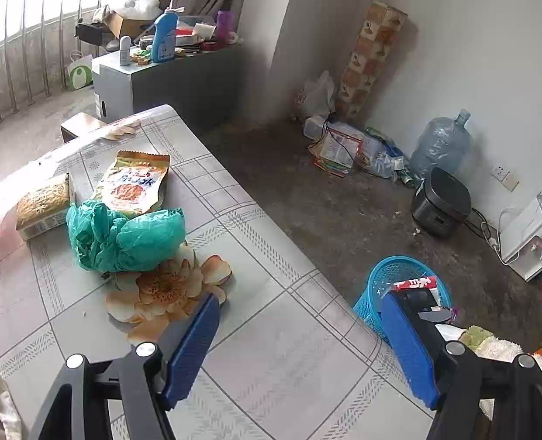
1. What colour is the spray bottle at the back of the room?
The spray bottle is blue.
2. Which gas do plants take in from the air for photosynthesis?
Plants take in carbon dioxide for photosynthesis.
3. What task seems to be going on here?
The robot seems to be clearing rubbish off the table and putting it in a basket.
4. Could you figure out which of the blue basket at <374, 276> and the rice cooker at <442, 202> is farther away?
the rice cooker
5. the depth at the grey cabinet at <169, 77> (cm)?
81.0 cm
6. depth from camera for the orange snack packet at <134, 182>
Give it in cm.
26.7 cm
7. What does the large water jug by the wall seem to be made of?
It seems to be made of clear plastic.
